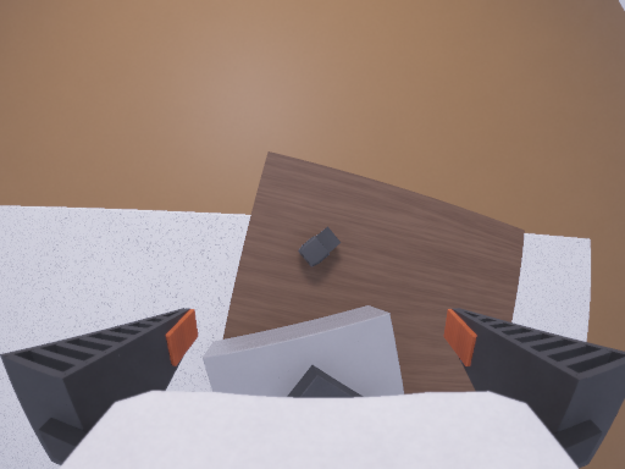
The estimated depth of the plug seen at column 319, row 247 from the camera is 28cm.
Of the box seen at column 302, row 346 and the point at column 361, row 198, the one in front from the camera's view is the box seen at column 302, row 346.
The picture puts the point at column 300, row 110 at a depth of 109cm.
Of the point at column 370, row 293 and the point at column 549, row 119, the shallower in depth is the point at column 370, row 293.
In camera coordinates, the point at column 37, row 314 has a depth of 24cm.
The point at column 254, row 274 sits 28cm from the camera.
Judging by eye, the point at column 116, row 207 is 95cm from the camera.
